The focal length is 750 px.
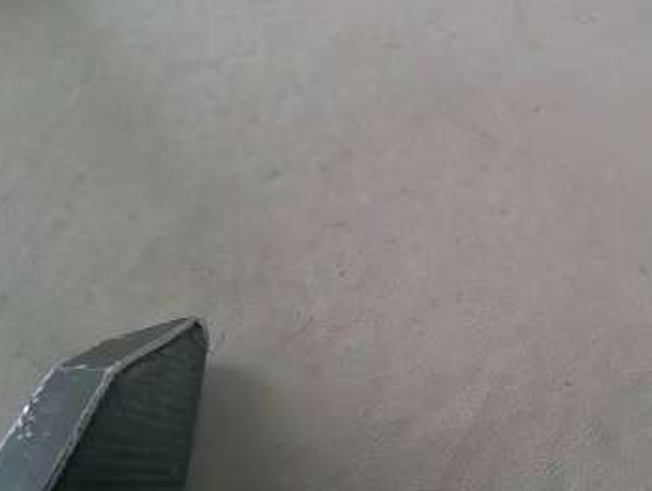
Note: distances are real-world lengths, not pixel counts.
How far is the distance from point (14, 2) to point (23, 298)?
8.3 cm

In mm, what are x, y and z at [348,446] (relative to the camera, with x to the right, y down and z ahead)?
(3, 27, 99)

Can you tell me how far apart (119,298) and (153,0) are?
0.267 feet

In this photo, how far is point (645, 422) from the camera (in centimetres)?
9.9

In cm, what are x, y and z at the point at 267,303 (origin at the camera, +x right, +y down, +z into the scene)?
(-0.9, 0.9, 11.4)

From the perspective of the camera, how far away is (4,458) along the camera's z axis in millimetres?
65

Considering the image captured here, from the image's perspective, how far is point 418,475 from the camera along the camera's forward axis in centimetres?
9.6

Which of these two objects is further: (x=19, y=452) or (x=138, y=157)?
(x=138, y=157)

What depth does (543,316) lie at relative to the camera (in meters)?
0.11

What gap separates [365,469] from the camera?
0.10 meters

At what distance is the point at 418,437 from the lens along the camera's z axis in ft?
0.33

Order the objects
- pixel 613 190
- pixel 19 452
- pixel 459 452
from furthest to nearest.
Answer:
pixel 613 190 > pixel 459 452 > pixel 19 452

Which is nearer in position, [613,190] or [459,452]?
[459,452]

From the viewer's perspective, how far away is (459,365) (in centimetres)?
10.6

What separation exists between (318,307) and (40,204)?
0.05 metres

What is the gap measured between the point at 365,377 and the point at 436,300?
0.058 ft

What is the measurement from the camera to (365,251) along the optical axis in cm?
12.1

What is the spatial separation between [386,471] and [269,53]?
9.2cm

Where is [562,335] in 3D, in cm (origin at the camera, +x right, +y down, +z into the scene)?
(3.6, 1.4, 10.9)

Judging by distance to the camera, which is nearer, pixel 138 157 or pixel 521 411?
pixel 521 411

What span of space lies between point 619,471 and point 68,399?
2.75 inches

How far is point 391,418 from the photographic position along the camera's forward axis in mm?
101

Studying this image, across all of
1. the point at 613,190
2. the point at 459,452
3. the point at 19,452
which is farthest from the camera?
the point at 613,190
